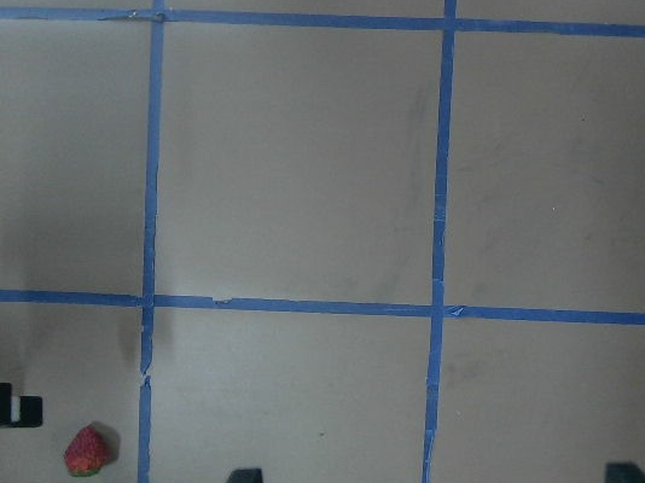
Do I correct left or right to get aligned with the small red strawberry?
Answer:
Left
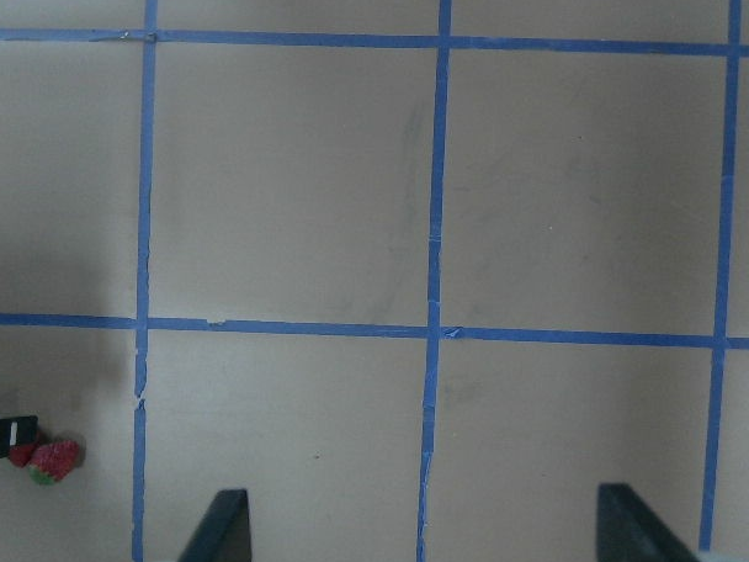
Do I correct left or right to get aligned with the small red strawberry seen at (52, 461)?
Answer:
Left
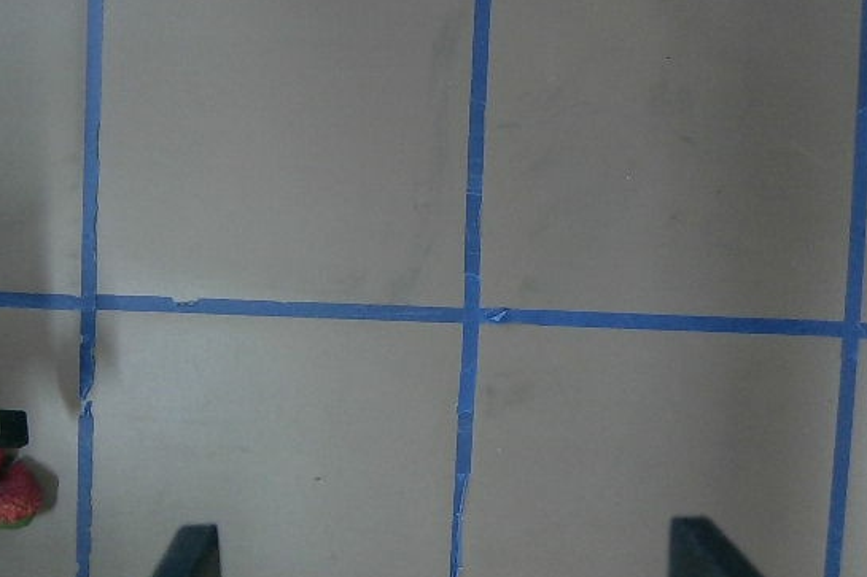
Do I correct left or right to get aligned with the small red strawberry seen at (16, 496)?
Answer:
Left
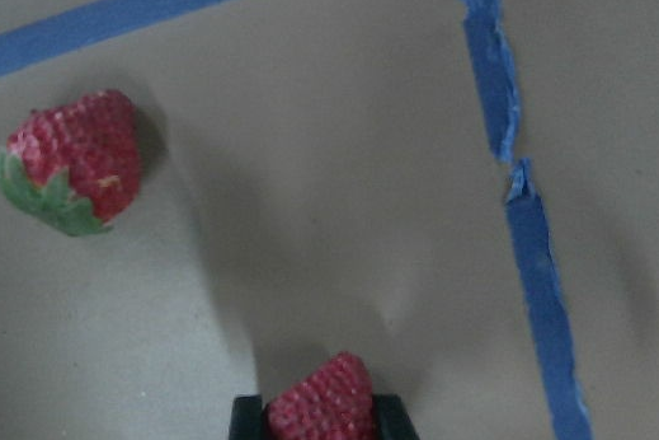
Do I correct left or right to get aligned with the small red strawberry seen at (69, 167)?
Answer:
Left
